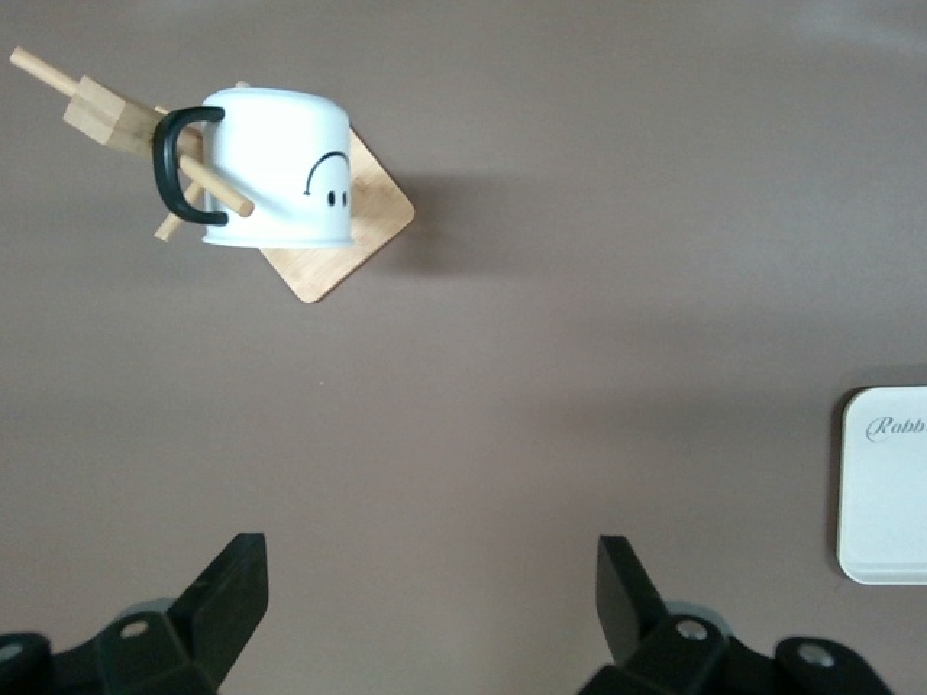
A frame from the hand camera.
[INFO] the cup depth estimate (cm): 31
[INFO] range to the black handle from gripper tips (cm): 27
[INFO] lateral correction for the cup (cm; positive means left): 10
